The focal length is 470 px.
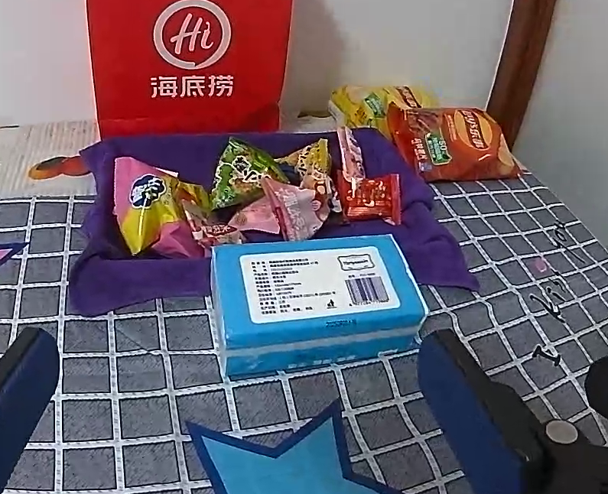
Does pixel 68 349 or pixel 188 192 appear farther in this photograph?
pixel 188 192

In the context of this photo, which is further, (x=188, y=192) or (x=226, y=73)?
(x=226, y=73)

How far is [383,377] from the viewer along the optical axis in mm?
363

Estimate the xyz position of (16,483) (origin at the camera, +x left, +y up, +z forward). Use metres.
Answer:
(0.181, -0.164, 0.239)

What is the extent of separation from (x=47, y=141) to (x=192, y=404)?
41.4 cm

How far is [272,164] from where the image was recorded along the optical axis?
45.7 cm

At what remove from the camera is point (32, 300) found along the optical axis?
1.169ft

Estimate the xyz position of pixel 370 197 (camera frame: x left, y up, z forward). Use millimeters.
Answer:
(-71, 51, 497)

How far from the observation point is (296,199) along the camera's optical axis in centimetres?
42.7

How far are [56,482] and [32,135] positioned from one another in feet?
1.541

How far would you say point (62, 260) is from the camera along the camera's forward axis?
0.394 meters

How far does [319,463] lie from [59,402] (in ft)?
0.623

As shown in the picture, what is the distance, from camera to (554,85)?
709mm

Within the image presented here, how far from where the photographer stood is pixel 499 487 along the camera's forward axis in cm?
7.6

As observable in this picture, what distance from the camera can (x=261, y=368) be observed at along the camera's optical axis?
34.7cm

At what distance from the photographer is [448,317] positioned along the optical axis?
0.420m

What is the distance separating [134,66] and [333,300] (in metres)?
0.335

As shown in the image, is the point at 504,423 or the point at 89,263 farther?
the point at 89,263

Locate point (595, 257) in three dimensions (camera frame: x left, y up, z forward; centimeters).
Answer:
(-37.7, -2.2, 52.1)

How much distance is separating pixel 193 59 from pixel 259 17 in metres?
0.088

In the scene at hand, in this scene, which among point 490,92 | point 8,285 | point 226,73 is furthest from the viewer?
point 490,92

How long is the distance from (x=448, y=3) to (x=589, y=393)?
2.305 feet

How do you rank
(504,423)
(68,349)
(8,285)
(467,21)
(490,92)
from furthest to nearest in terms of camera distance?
(490,92) > (467,21) > (8,285) > (68,349) > (504,423)
